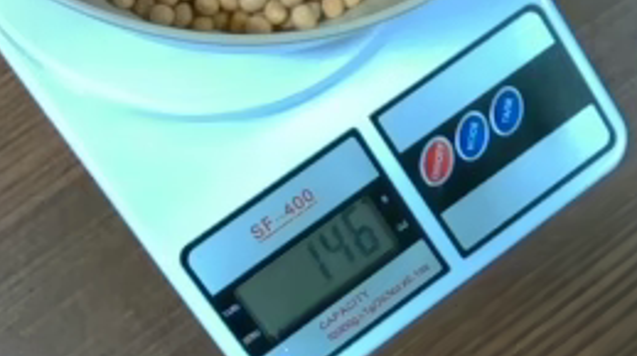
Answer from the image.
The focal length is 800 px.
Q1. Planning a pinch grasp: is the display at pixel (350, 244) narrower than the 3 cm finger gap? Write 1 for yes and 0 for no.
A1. 1

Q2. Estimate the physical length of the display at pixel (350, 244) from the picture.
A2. 5.0 cm

